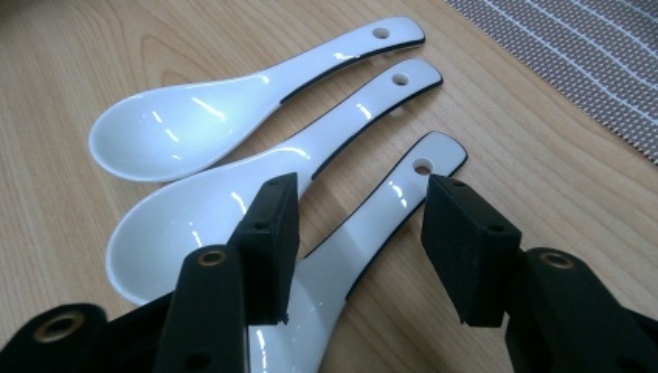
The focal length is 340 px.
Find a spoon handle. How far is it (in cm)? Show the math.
Location: (390, 34)
Edges: (275, 85), (416, 24)
Size in the image = sqrt((416 - 275)^2 + (85 - 24)^2) = 154 px
Real size: about 6.6 cm
Depth = focal length * real size / size in the image = 340 * 6.6 / 154 = 14.6 cm
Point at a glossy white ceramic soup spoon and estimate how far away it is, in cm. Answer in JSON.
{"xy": [286, 345], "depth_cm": 9.8}
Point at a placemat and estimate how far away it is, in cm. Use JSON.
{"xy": [584, 41], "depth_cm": 13.6}
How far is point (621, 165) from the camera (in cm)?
11.6
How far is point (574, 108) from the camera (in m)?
0.13
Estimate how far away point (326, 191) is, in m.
0.13
